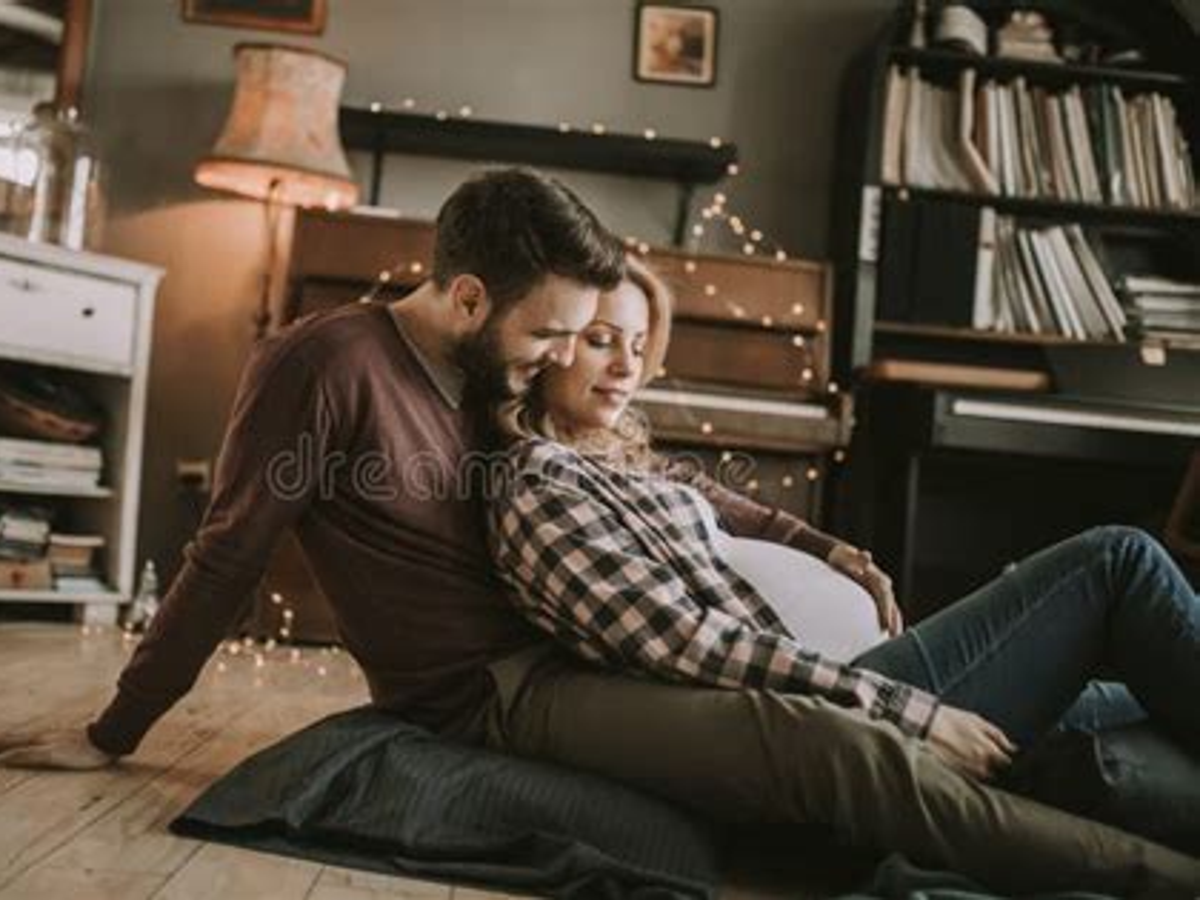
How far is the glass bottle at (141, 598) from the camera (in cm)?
345.3
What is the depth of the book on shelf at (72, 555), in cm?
336.9
